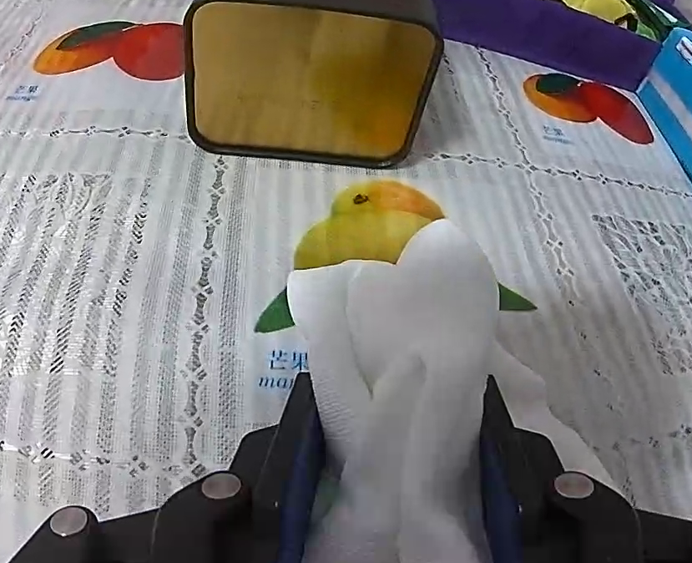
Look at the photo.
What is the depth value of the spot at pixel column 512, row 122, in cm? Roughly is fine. ~22cm
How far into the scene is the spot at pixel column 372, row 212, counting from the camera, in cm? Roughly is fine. ~17cm
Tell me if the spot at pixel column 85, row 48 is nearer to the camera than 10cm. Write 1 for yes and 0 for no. 0
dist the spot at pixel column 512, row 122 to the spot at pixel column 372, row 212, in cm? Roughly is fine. ~10cm
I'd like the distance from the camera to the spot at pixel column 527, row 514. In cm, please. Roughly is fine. ~7cm
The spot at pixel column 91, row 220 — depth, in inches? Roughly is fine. ~6in
